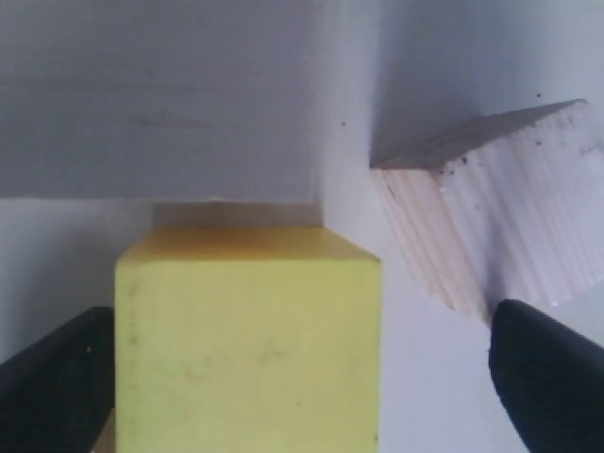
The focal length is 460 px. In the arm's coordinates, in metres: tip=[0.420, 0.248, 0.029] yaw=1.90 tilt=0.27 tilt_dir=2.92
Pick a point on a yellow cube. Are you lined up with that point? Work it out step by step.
Yellow cube: at (246, 345)
Where the gripper would land: (306, 338)
Offset right in the image ≈ -0.017 m
Offset up in the image ≈ 0.004 m
Image right, in the arm's axes = (cos(yaw), sin(yaw)) = (cos(1.90), sin(1.90)) = (-0.323, 0.946)
Image up, in the arm's axes = (-sin(yaw), cos(yaw)) = (-0.946, -0.323)
Move = offset right * image right + offset up * image up = -0.017 * (-0.323, 0.946) + 0.004 * (-0.946, -0.323) = (0.002, -0.017) m
New position = tip + move = (0.420, 0.248) + (0.002, -0.017) = (0.422, 0.231) m
Distance to move = sqrt(0.002^2 + (-0.017)^2) = 0.017 m
Lined up (within 0.02 m)? 0.017 < 0.02, so yes
